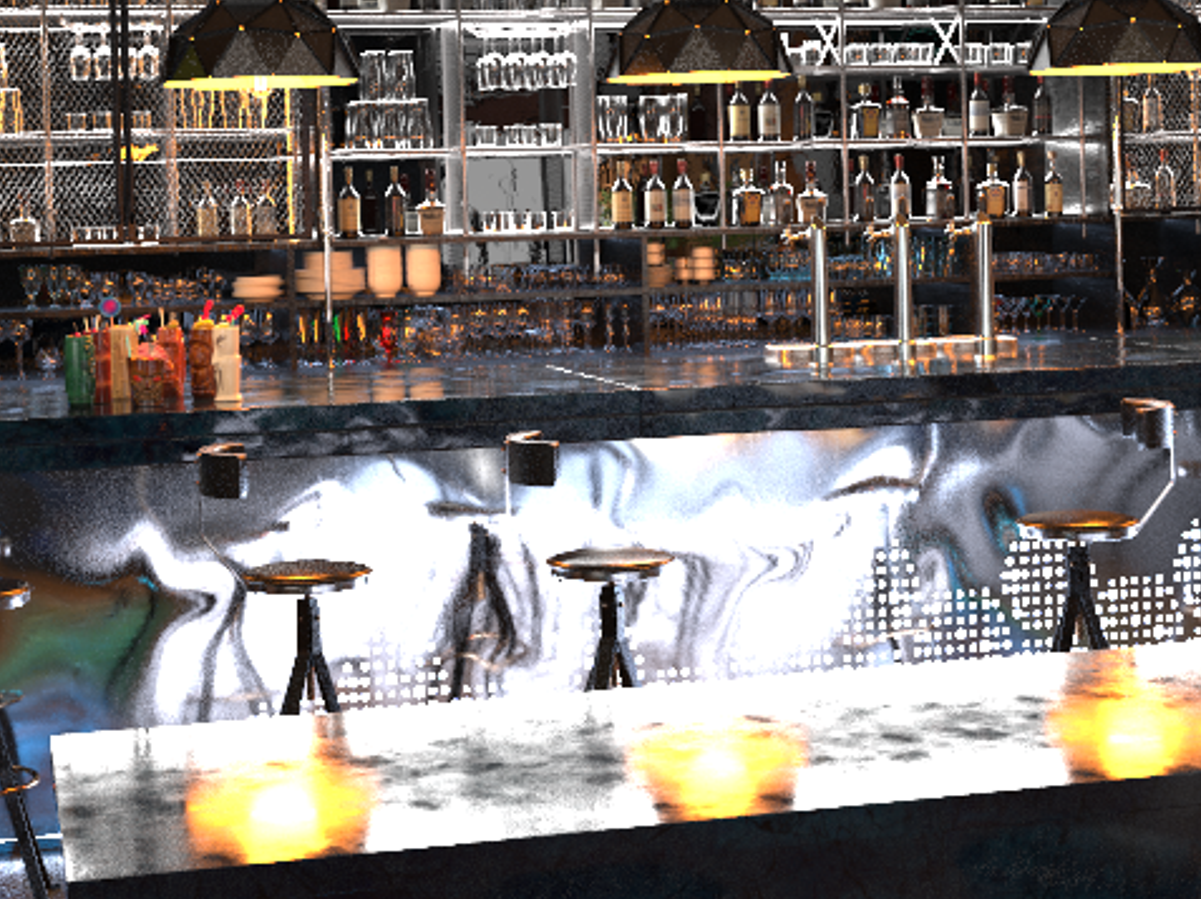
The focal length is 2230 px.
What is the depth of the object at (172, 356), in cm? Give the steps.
Opposite edges: (172, 320), (184, 402)
Physical span ≈ 23.9 cm
Apparent span = sqrt((184 - 172)^2 + (402 - 320)^2) = 83 px
Distance from the camera = focal length * physical span / apparent span = 2230 * 23.9 / 83 = 642.1 cm
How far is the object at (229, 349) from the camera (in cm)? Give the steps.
Opposite edges: (234, 306), (233, 403)
Physical span ≈ 27.1 cm
Apparent span = sqrt((234 - 233)^2 + (403 - 306)^2) = 97 px
Distance from the camera = focal length * physical span / apparent span = 2230 * 27.1 / 97 = 623.0 cm
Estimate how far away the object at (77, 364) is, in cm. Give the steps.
Opposite edges: (77, 331), (81, 409)
Physical span ≈ 21.5 cm
Apparent span = sqrt((81 - 77)^2 + (409 - 331)^2) = 78 px
Distance from the camera = focal length * physical span / apparent span = 2230 * 21.5 / 78 = 614.7 cm
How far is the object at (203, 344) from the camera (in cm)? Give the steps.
Opposite edges: (206, 298), (209, 399)
Physical span ≈ 28.8 cm
Apparent span = sqrt((209 - 206)^2 + (399 - 298)^2) = 101 px
Distance from the camera = focal length * physical span / apparent span = 2230 * 28.8 / 101 = 635.9 cm
